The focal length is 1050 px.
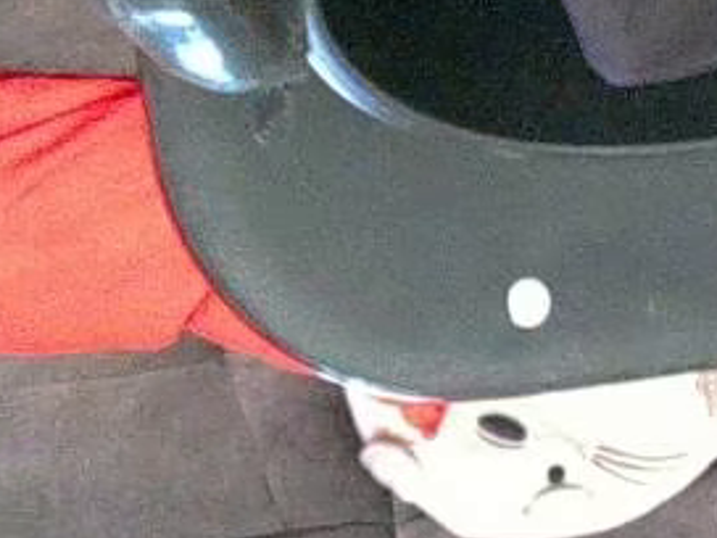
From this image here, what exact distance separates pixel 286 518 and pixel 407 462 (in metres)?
0.162

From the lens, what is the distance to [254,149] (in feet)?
1.490

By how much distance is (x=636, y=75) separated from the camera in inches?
10.96

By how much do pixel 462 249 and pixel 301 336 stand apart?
8.0 centimetres

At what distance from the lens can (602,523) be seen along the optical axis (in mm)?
992

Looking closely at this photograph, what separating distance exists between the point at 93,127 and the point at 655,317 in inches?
15.97

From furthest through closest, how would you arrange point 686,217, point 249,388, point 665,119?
1. point 249,388
2. point 686,217
3. point 665,119

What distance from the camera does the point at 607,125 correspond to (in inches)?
15.98

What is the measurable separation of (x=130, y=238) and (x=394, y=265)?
36.3 cm

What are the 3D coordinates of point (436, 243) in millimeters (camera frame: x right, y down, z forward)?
(35, -12, 472)

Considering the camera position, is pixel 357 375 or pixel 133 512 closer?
pixel 357 375

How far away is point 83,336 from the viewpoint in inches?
36.48

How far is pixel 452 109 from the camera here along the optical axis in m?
0.368

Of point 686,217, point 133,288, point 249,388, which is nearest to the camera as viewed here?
point 686,217

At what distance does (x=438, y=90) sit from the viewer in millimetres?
362

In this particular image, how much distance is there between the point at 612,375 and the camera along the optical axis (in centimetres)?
50.0

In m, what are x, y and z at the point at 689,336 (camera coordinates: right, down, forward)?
(0.157, 0.033, 0.492)

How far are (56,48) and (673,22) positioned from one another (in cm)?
52.4

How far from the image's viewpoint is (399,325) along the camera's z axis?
0.481m

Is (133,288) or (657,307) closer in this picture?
(657,307)

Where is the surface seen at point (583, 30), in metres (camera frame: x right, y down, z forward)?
(0.057, -0.061, 0.262)

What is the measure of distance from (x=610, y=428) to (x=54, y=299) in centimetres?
46.4

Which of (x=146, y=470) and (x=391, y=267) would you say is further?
(x=146, y=470)
